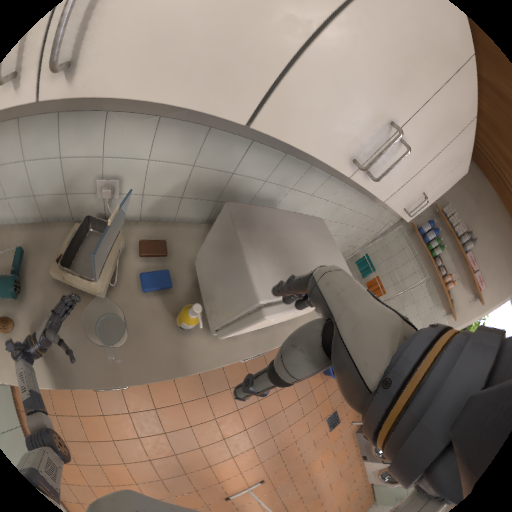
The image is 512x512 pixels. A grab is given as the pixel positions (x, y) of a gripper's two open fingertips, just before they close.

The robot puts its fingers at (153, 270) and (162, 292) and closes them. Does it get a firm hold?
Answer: Yes

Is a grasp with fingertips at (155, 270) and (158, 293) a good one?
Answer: Yes

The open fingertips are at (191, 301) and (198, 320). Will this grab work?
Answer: No

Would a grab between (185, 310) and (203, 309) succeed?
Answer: Yes

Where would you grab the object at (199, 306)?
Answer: [[184, 311], [204, 313]]

